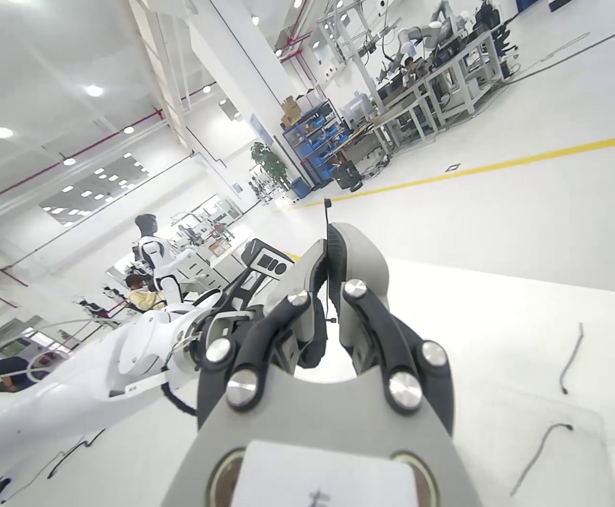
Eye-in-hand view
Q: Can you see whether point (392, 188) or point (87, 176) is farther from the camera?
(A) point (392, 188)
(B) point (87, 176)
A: (B) point (87, 176)
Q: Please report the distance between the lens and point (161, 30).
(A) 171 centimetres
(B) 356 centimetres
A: (B) 356 centimetres
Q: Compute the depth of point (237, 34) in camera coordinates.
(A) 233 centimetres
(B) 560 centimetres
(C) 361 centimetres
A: (C) 361 centimetres
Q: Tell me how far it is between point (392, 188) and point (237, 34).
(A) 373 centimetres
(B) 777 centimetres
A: (A) 373 centimetres
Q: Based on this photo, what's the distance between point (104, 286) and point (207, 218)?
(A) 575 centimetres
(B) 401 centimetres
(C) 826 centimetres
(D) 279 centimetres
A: (D) 279 centimetres
